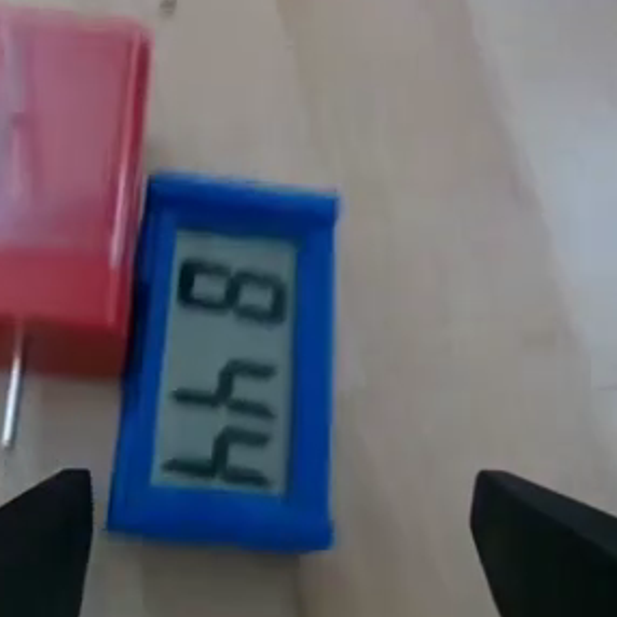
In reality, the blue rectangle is 31 mm wide.
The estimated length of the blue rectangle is 57 mm.
